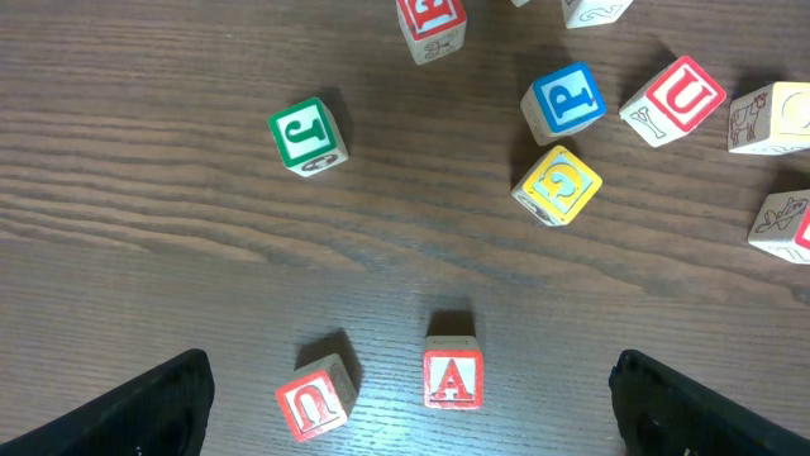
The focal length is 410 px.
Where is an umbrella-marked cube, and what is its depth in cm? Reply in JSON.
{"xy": [563, 103], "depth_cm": 20.8}
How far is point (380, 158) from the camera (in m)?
0.24
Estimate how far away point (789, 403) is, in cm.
22.7
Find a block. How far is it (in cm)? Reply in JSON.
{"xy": [558, 188], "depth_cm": 20.7}
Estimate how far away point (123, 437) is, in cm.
7.1
